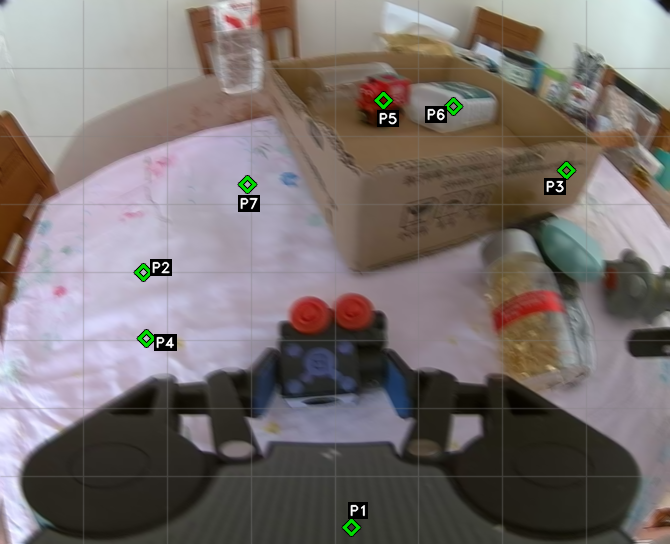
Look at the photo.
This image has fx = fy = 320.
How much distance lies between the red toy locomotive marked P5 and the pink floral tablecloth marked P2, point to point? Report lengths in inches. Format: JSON {"answer_in": 10}
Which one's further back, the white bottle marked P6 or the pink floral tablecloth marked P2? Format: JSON {"answer": "white bottle"}
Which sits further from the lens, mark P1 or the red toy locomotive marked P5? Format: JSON {"answer": "red toy locomotive marked P5"}
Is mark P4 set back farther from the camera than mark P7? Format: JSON {"answer": false}
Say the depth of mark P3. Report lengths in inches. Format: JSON {"answer_in": 7}
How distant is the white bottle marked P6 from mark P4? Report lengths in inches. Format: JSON {"answer_in": 12}
